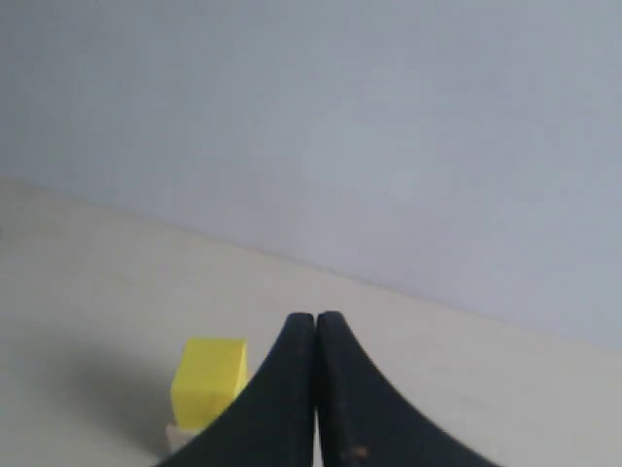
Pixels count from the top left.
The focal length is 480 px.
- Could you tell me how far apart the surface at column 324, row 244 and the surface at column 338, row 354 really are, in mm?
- approx. 645 millimetres
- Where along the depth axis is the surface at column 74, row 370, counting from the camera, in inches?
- approx. 24.5 inches
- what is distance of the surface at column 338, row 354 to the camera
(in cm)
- approx. 9.3 centimetres
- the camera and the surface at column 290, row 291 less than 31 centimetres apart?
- nope
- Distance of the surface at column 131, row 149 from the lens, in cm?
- approx. 78.3 centimetres
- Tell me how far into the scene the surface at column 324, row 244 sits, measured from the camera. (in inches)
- approx. 29.1 inches
